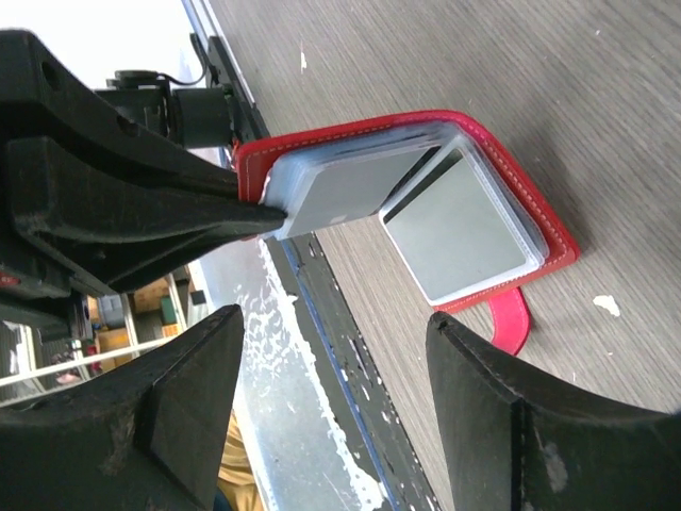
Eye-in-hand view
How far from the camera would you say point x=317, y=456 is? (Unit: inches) Around 19.1 inches
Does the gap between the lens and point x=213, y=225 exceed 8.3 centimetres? Yes
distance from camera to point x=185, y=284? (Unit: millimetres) Around 4102 millimetres
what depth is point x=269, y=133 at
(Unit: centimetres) Around 44.8 centimetres
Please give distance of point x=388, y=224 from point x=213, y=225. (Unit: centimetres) Around 10.4 centimetres
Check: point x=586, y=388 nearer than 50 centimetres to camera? Yes
